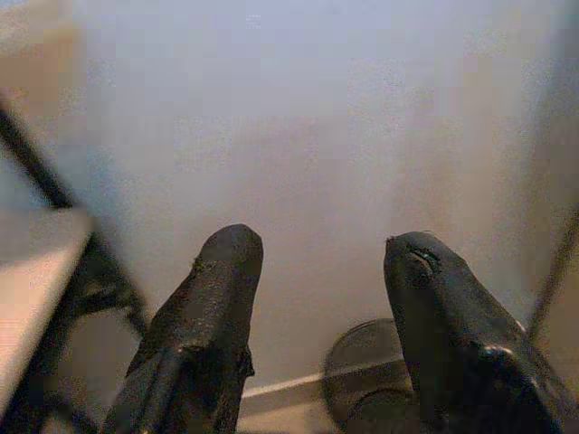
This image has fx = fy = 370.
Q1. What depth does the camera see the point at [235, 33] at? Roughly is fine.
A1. 351 mm

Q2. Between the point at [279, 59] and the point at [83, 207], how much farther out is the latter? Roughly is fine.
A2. 61 mm

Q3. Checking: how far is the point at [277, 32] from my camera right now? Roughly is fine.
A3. 357 mm

